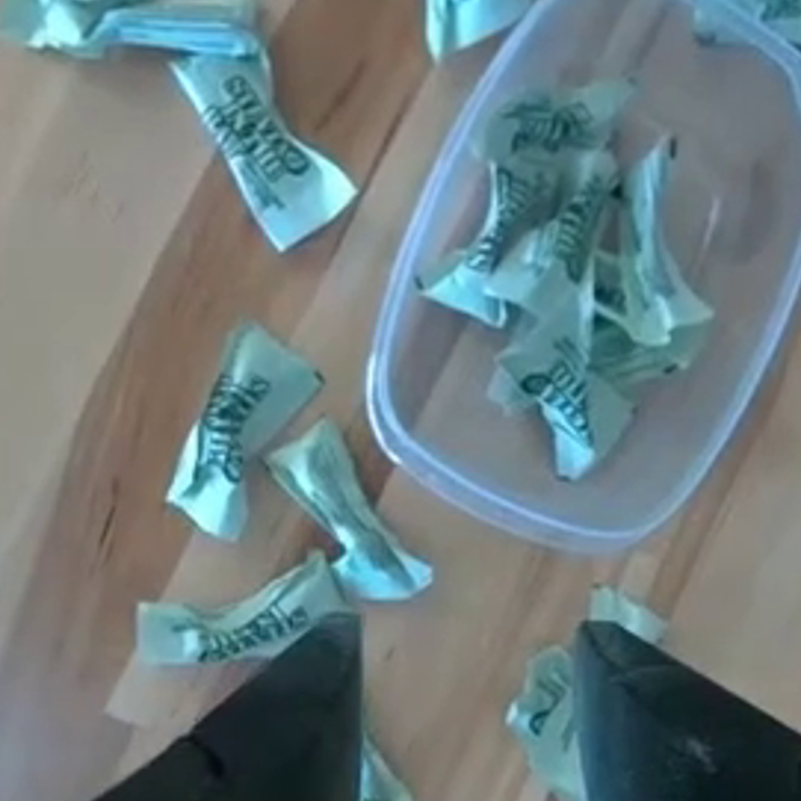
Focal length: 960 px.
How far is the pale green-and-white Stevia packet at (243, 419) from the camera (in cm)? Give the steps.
Real size ≈ 5.7 cm
Edges: (189, 520), (283, 345)
Size in pixels = √((283 − 189)² + (520 − 345)²) = 199 px
Depth = focal length × real size ÷ size in pixels = 960 × 5.7 ÷ 199 = 27.5 cm
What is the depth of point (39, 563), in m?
0.273
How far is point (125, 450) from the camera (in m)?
0.276
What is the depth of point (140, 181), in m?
0.274
